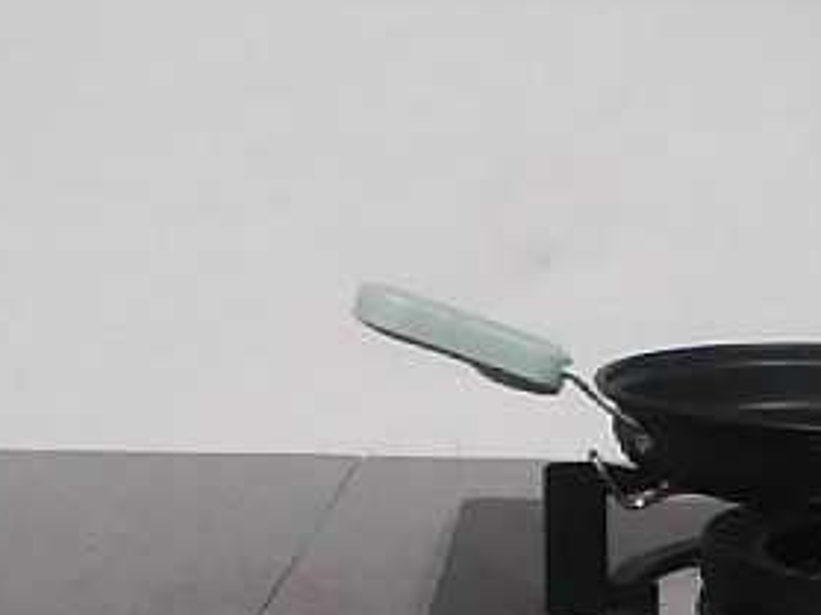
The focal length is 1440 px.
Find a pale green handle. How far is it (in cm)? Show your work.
Pixel: (463, 336)
Opposite edges: (354, 303), (574, 379)
Size in the image = sqrt((574 - 354)^2 + (379 - 303)^2) = 233 px
True size: about 6.6 cm
Depth = focal length * true size / size in the image = 1440 * 6.6 / 233 = 40.8 cm
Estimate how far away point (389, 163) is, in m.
0.70
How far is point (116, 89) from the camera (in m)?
0.69
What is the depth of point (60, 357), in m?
0.73
